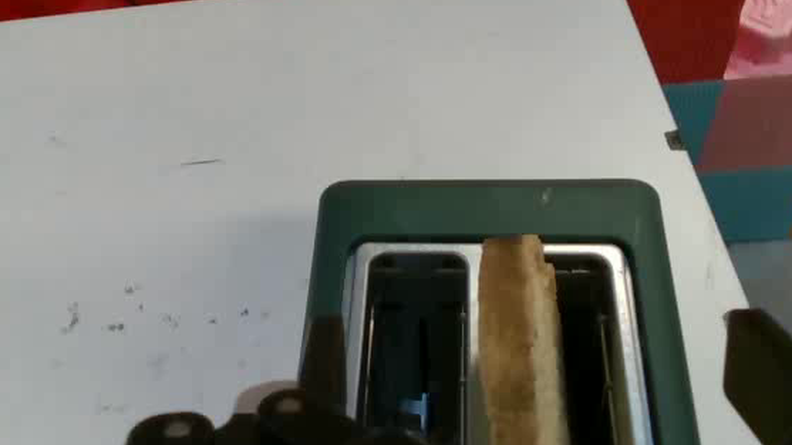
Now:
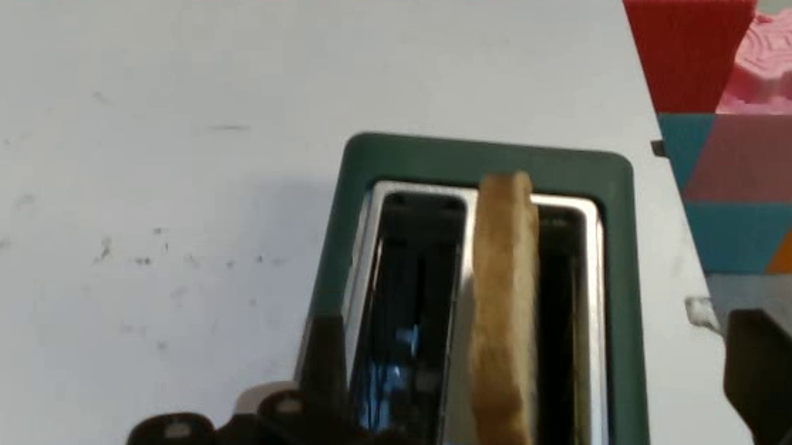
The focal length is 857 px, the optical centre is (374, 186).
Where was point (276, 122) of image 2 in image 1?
[250, 151]
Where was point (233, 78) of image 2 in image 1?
[199, 106]
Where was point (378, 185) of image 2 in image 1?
[362, 248]
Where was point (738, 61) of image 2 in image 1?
[743, 21]
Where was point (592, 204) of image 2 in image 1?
[616, 249]
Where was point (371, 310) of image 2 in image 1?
[367, 403]
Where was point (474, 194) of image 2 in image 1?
[475, 250]
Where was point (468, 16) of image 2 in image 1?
[450, 9]
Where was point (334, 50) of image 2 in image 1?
[307, 62]
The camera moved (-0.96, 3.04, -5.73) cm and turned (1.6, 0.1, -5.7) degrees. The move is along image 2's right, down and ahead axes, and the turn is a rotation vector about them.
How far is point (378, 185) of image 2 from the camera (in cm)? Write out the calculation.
Same point in image 1: (362, 248)
Lens distortion: small
With the camera's turn undone = (362, 248) rotated by (-1.6, -0.1, 5.7) degrees = (353, 270)
Disparity in y = 270 - 185 = 85 px
Pixels from centre = 270 - 186 = 84 px
Depth = (focal length * move down - pixels from centre * move ahead) / disparity = (857 * 3.04 - 84 * (-5.73)) / 85 = (2605.28 - (-481.32)) / 85 = 3086.6 / 85 = 36.3 cm
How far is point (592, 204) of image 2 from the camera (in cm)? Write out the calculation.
Same point in image 1: (616, 249)
Lens distortion: small
With the camera's turn undone = (616, 249) rotated by (-1.6, -0.1, 5.7) degrees = (606, 297)
Disparity in y = 297 - 204 = 93 px
Pixels from centre = 297 - 186 = 111 px
Depth = (focal length * move down - pixels from centre * move ahead) / disparity = (857 * 3.04 - 111 * (-5.73)) / 93 = (2605.28 - (-636.03)) / 93 = 3241.31 / 93 = 34.9 cm
